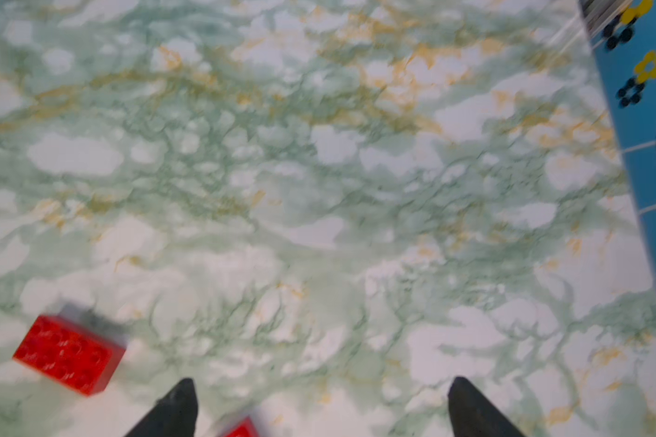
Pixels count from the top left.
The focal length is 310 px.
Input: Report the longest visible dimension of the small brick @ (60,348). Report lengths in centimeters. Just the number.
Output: 6.6
